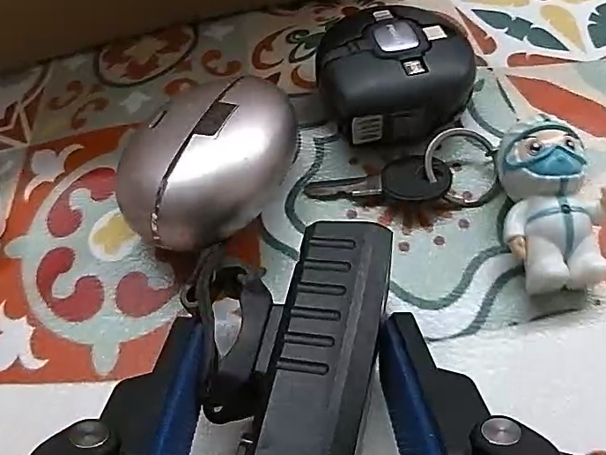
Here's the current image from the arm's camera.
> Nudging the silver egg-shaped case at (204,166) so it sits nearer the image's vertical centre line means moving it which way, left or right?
right
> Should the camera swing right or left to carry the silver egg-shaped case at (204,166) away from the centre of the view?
right
